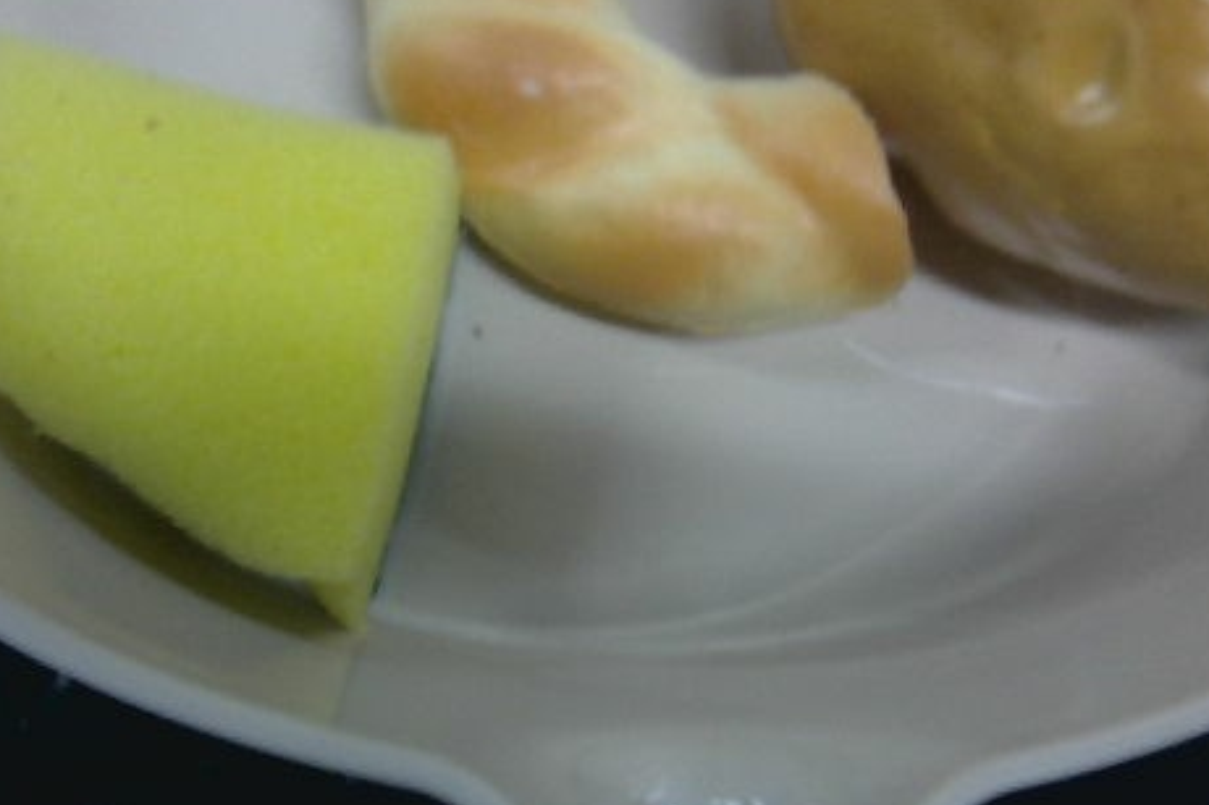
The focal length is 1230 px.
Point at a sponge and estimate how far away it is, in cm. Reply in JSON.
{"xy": [195, 279], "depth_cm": 13.9}
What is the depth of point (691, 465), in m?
0.174
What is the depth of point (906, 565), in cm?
17.0
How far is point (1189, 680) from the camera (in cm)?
13.5
